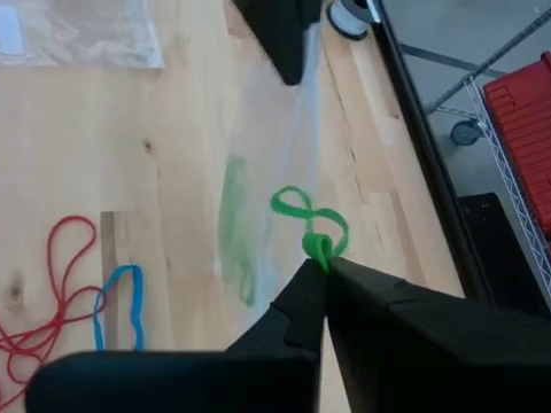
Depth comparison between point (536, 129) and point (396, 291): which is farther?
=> Point (536, 129).
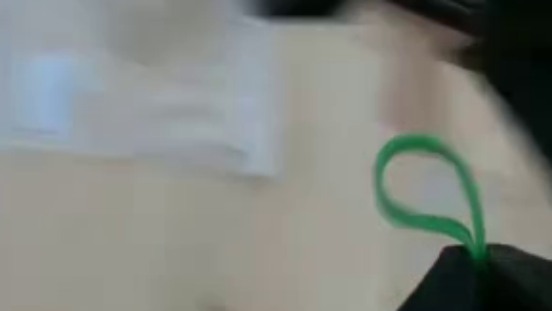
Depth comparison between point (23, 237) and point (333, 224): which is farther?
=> Point (333, 224).
